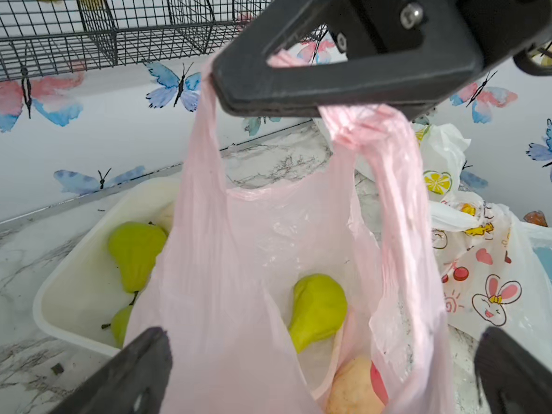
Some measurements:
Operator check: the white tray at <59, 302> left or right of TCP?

left

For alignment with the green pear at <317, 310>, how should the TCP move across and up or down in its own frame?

left by 0.001 m / down by 0.241 m

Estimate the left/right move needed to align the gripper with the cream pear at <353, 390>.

right by 0.038 m

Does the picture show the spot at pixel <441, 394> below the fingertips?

yes

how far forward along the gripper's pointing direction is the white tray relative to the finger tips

0.211 m

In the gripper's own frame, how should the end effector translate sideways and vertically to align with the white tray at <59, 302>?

left by 0.320 m / down by 0.233 m

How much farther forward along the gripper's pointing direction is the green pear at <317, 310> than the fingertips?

0.206 m

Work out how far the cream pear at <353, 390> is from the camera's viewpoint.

0.343 m

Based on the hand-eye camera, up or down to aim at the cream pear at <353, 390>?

down

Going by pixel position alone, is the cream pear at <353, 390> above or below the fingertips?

below

